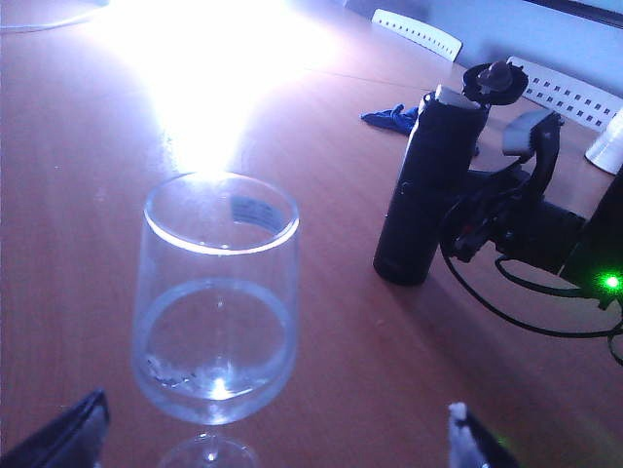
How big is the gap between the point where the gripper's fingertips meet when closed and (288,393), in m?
0.28

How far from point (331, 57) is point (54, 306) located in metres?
1.07

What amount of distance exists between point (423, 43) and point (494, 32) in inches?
17.00

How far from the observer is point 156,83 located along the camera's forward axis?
0.89 m

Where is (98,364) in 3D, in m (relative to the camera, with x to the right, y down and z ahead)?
(-0.179, 0.104, 0.360)

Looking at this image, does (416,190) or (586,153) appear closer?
(416,190)

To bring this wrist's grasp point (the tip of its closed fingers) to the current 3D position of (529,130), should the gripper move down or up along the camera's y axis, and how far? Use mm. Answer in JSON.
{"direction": "up", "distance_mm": 123}

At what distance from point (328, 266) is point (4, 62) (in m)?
0.81

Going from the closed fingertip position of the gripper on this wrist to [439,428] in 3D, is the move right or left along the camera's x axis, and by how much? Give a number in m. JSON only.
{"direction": "right", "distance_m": 0.106}

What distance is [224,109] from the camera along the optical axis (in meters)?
0.84

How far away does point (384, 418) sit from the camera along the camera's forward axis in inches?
14.08

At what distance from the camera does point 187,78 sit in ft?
3.10

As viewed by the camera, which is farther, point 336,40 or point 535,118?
point 336,40

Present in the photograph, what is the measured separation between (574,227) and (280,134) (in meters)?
0.53

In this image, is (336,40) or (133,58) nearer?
(133,58)

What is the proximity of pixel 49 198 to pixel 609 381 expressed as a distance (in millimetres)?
638

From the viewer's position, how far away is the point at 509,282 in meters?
0.53

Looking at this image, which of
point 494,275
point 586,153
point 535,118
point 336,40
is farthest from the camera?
point 336,40

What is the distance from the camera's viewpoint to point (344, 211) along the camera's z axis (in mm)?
606

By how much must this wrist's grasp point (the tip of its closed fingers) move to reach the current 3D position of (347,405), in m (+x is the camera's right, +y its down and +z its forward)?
(0.031, 0.101, 0.267)

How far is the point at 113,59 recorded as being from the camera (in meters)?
0.97

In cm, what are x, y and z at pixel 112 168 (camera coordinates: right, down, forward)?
(-28.3, -9.1, 60.7)

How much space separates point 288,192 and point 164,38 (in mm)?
784

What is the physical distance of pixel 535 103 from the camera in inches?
46.84

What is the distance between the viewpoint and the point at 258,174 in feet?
2.14

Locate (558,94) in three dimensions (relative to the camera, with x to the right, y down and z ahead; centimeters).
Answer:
(66.2, -39.1, 123.4)

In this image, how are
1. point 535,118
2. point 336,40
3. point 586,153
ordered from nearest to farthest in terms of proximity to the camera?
point 535,118, point 586,153, point 336,40
